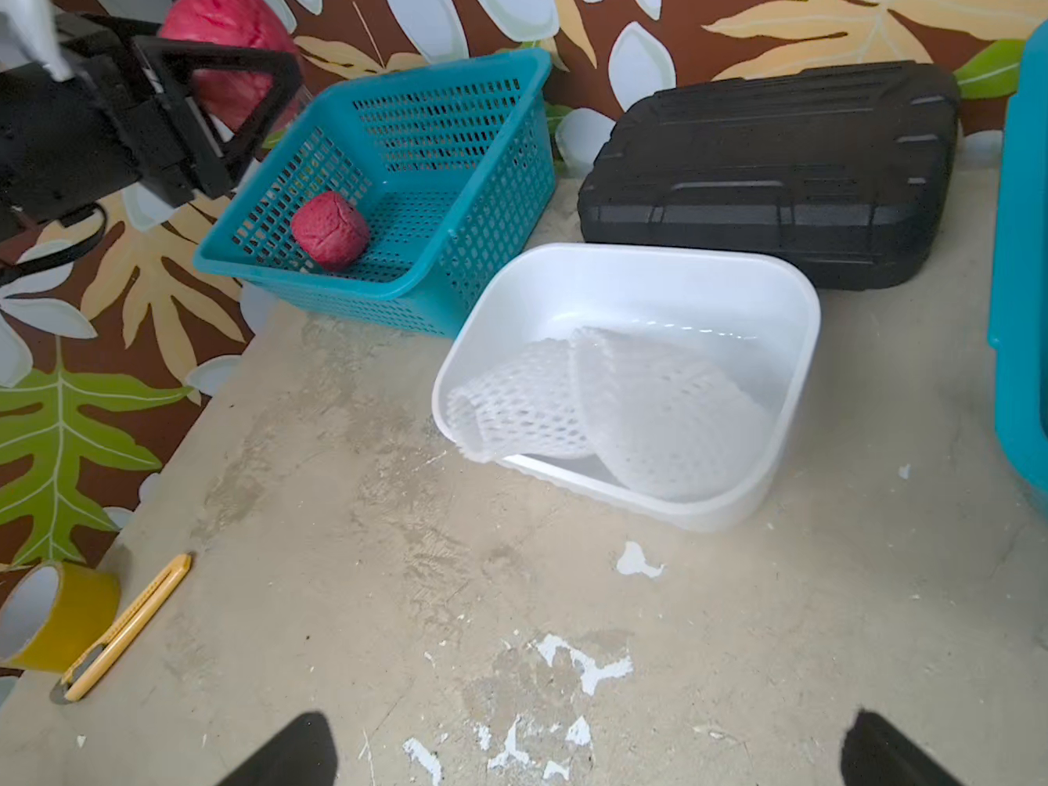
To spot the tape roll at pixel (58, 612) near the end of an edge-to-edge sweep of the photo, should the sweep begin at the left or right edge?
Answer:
Right.
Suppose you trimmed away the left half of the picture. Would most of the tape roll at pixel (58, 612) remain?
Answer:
No.
